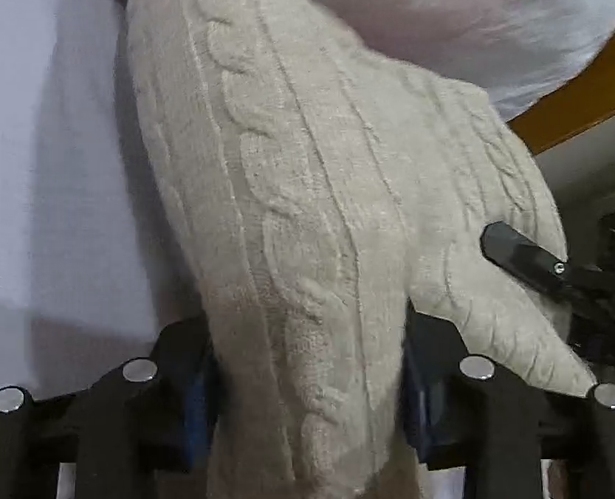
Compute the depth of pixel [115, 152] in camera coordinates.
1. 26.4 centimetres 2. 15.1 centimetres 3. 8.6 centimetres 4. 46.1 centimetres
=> 2. 15.1 centimetres
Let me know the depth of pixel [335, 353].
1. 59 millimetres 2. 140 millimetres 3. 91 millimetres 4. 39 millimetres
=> 3. 91 millimetres
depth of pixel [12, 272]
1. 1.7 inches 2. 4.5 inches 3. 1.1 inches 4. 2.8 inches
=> 2. 4.5 inches
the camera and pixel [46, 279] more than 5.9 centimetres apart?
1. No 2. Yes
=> 2. Yes
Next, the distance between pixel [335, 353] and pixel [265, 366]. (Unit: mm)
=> 15 millimetres
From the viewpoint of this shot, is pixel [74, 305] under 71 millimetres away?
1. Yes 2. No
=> 2. No
